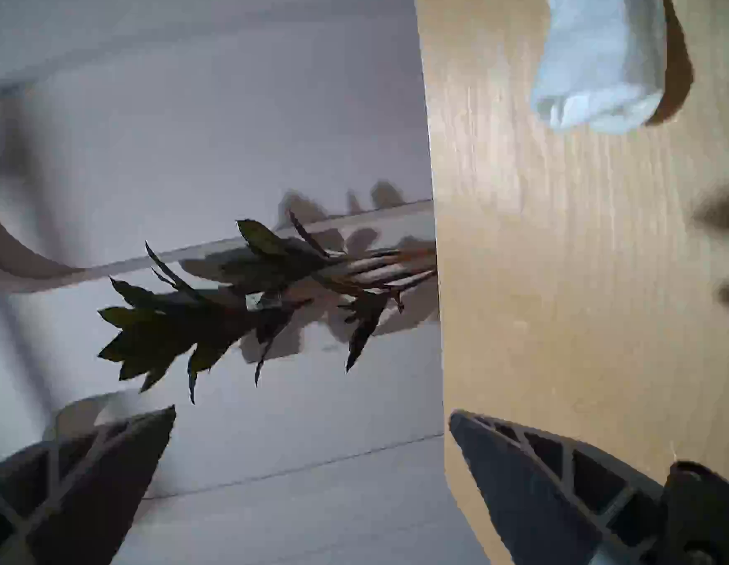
Depth reading at the spot at pixel [330, 348]? Answer in a sentence.
=> The scene depth at the spot at pixel [330, 348] is 188.0 centimetres.
Depth reading at the spot at pixel [522, 406]? Answer in a sentence.
=> The scene depth at the spot at pixel [522, 406] is 31.6 centimetres.
Depth reading at the spot at pixel [183, 488]? Answer in a sentence.
=> The scene depth at the spot at pixel [183, 488] is 194.5 centimetres.
Depth reading at the spot at pixel [675, 387]? Answer in a sentence.
=> The scene depth at the spot at pixel [675, 387] is 17.7 centimetres.
